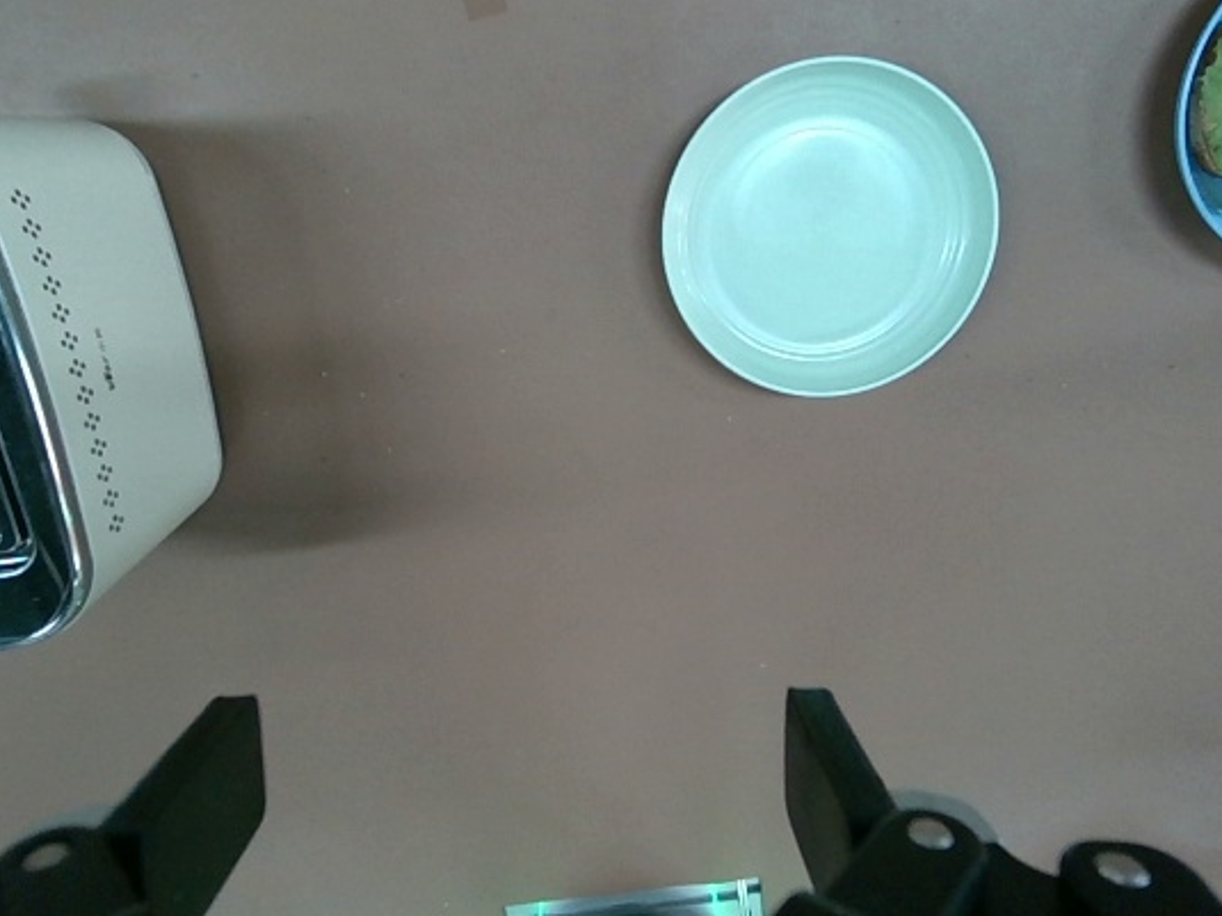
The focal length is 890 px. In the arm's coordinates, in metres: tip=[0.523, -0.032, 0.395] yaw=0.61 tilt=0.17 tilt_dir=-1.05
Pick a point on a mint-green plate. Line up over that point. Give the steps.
Mint-green plate: pixel (830, 229)
Going straight down, the gripper lands at: (577, 312)
Error right in the picture: about 0.156 m
Error up in the picture: about 0.048 m
Picture right, in the arm's axes = (cos(yaw), sin(yaw)) = (cos(0.61), sin(0.61)) = (0.820, 0.573)
Picture up, in the arm's axes = (-sin(yaw), cos(yaw)) = (-0.573, 0.820)
Move = error right * picture right + error up * picture up = 0.156 * (0.820, 0.573) + 0.048 * (-0.573, 0.820) = (0.100, 0.129) m
Goal = tip + move = (0.523, -0.032) + (0.100, 0.129) = (0.623, 0.097) m
Length of the move = sqrt(0.100^2 + 0.129^2) = 0.163 m
Lined up to begin with (within 0.02 m)? 0.163 >= 0.02, so no
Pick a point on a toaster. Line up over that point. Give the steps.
Toaster: pixel (124, 371)
Going straight down, the gripper lands at: (577, 312)
Error right in the picture: about -0.228 m
Error up in the picture: about -0.003 m
Picture right, in the arm's axes = (cos(yaw), sin(yaw)) = (cos(0.61), sin(0.61)) = (0.820, 0.573)
Picture up, in the arm's axes = (-sin(yaw), cos(yaw)) = (-0.573, 0.820)
Move = error right * picture right + error up * picture up = -0.228 * (0.820, 0.573) + (-0.003) * (-0.573, 0.820) = (-0.185, -0.133) m
Goal = tip + move = (0.523, -0.032) + (-0.185, -0.133) = (0.338, -0.165) m
Length of the move = sqrt((-0.185)^2 + (-0.133)^2) = 0.228 m
Lined up to begin with (within 0.02 m)? 0.228 >= 0.02, so no
